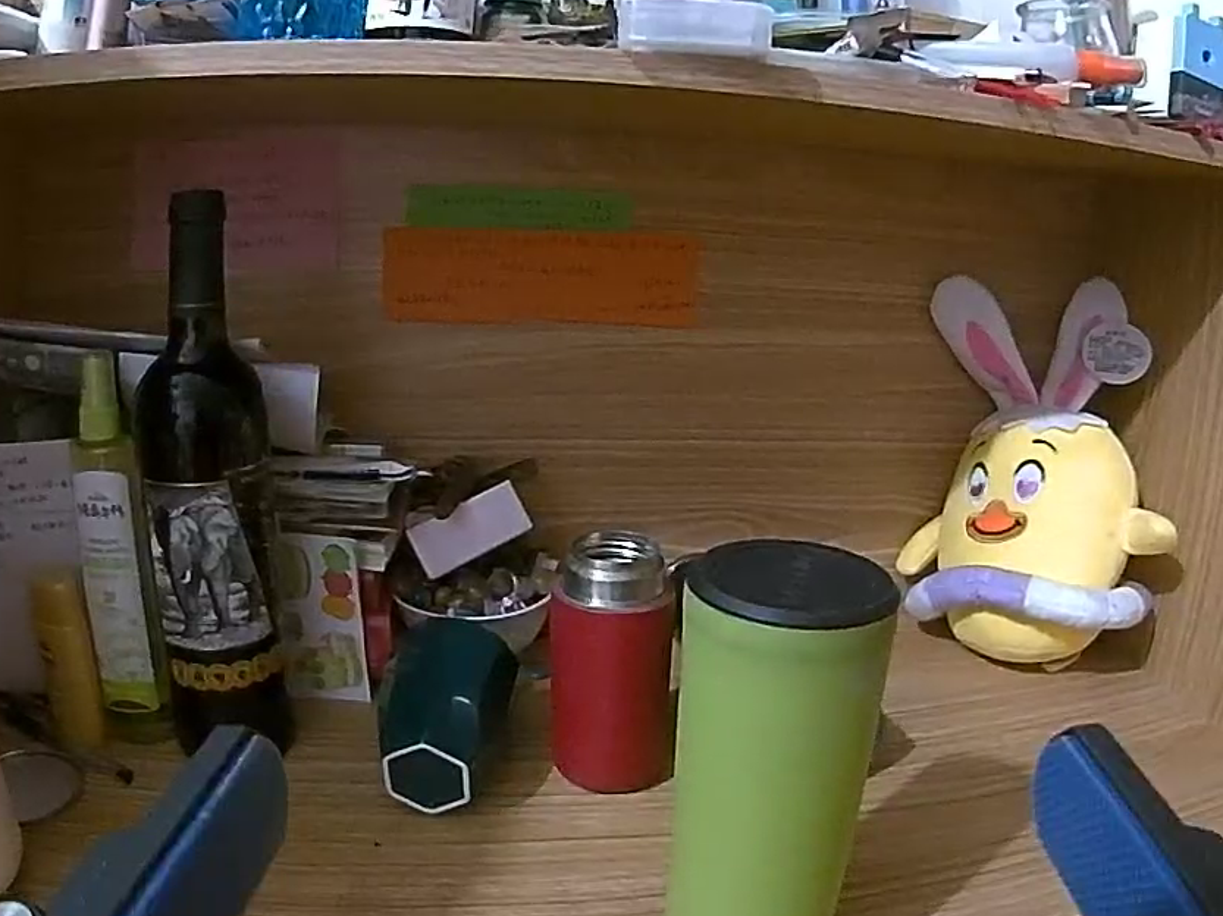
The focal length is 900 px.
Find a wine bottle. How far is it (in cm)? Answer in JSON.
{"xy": [201, 420], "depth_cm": 38.6}
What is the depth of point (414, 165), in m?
0.547
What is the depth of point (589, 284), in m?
0.594
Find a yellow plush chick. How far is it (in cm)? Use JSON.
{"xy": [1041, 518], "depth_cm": 55.6}
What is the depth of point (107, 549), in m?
0.407
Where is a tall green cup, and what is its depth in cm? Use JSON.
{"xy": [789, 626], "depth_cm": 24.4}
